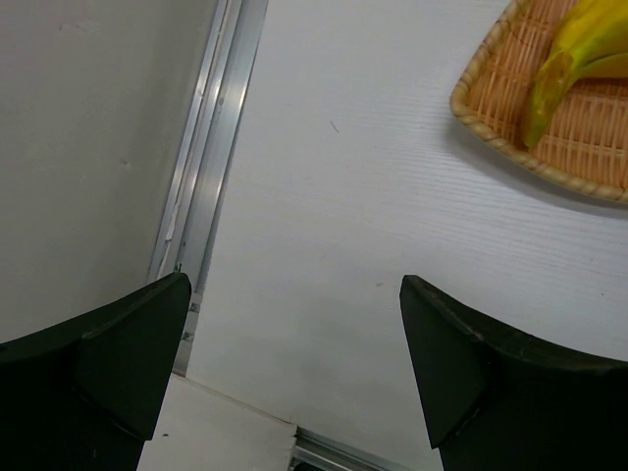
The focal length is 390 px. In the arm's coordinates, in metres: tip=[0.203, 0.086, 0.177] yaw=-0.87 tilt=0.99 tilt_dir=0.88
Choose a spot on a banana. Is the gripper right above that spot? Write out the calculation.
Banana: at (590, 44)
Spot straight below the gripper: (358, 275)
Error right in the image ~ 0.147 m
Error up in the image ~ 0.136 m
Image right, in the arm's axes = (cos(yaw), sin(yaw)) = (cos(-0.87), sin(-0.87)) = (0.645, -0.764)
Image up, in the arm's axes = (-sin(yaw), cos(yaw)) = (0.764, 0.645)
Move = error right * image right + error up * image up = 0.147 * (0.645, -0.764) + 0.136 * (0.764, 0.645) = (0.199, -0.025) m
Goal = tip + move = (0.203, 0.086) + (0.199, -0.025) = (0.402, 0.061) m
Distance to move = sqrt(0.199**2 + (-0.025)**2) = 0.201 m
Lined up (within 0.02 m)? 0.201 >= 0.02, so no
